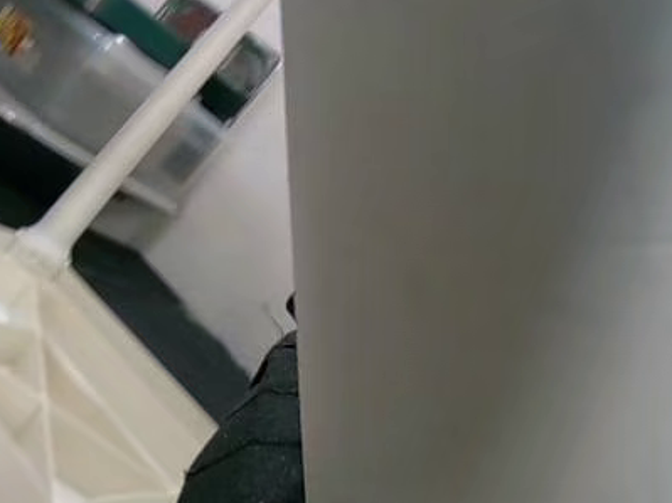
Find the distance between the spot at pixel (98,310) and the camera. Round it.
62 cm.

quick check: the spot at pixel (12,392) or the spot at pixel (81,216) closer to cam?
The spot at pixel (12,392).

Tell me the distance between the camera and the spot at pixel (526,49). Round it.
5 cm.

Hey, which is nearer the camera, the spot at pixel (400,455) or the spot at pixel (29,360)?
The spot at pixel (400,455).

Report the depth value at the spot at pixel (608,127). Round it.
5 cm.

